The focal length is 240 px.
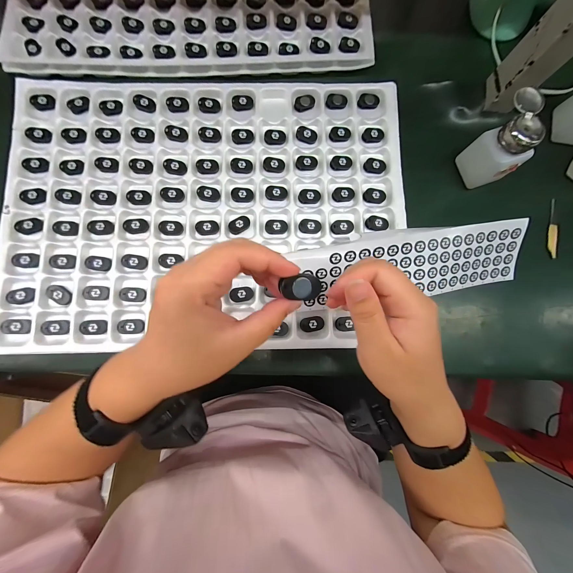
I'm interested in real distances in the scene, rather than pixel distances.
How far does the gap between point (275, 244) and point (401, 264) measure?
0.504 feet

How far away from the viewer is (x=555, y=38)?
0.834 feet

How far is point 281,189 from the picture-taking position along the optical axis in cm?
32.0

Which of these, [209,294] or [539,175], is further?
[539,175]

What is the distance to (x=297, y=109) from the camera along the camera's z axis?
335 millimetres

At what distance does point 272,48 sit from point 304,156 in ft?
0.556

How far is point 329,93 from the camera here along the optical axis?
13.01 inches

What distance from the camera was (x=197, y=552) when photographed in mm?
167

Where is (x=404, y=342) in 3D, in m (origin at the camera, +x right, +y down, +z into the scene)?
(0.077, 0.037, 0.160)

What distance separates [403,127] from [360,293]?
340 mm

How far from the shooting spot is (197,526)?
0.589ft

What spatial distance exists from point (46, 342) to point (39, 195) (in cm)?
18.8

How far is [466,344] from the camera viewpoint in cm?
30.8

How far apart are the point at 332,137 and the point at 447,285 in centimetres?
24.5

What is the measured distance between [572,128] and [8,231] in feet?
2.432

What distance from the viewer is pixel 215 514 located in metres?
0.191

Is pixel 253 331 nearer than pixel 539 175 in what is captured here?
Yes

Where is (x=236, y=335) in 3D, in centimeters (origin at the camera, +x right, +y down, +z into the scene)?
(-3.1, 3.0, 15.2)

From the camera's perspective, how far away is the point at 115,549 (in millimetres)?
169

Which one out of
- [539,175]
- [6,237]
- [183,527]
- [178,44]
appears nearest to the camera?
[183,527]

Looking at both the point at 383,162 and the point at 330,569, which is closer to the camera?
the point at 330,569

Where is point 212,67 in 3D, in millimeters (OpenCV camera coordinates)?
(-105, -310, 346)

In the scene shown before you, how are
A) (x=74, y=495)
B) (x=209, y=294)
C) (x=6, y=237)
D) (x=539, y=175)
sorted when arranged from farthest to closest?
1. (x=539, y=175)
2. (x=6, y=237)
3. (x=74, y=495)
4. (x=209, y=294)
